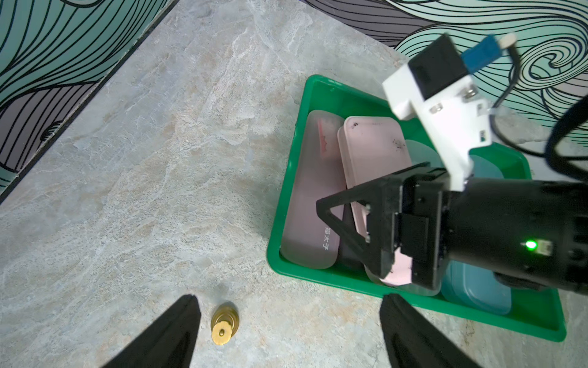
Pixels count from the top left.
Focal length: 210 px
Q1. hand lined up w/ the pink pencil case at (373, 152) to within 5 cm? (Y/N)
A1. N

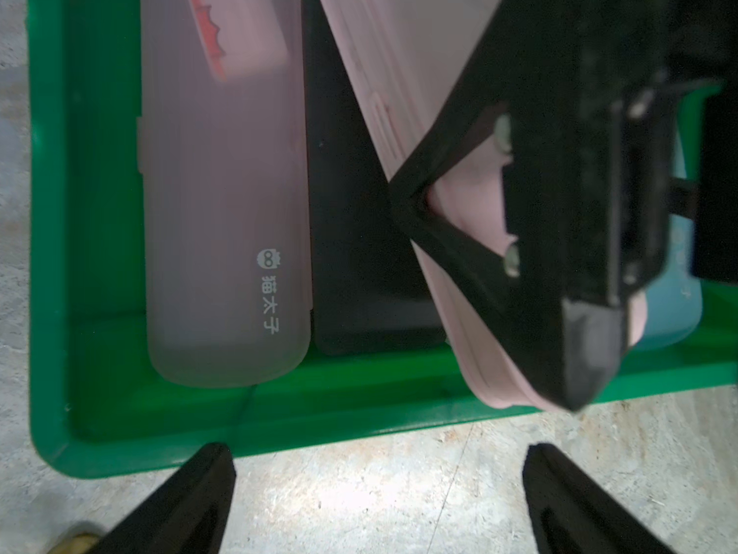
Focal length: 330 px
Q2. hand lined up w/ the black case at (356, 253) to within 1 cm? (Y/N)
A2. N

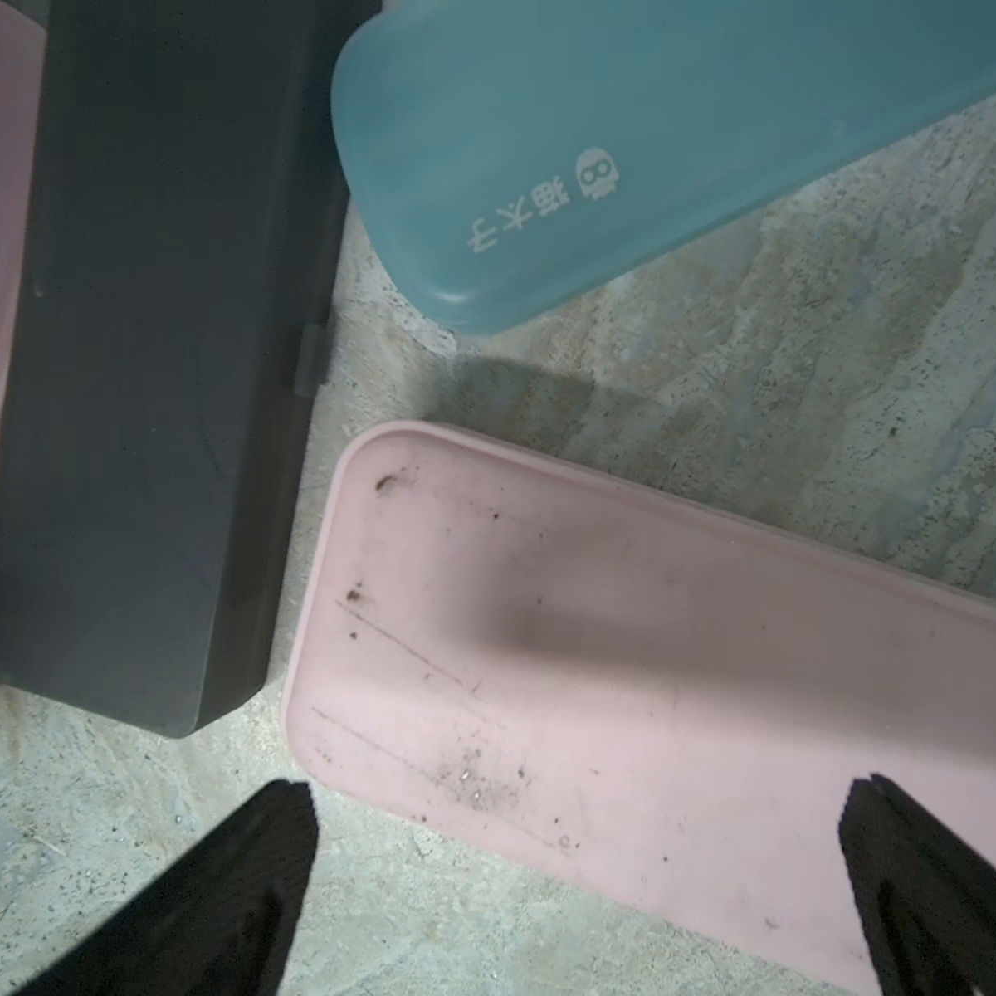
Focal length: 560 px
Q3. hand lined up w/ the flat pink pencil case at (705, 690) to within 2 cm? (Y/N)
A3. N

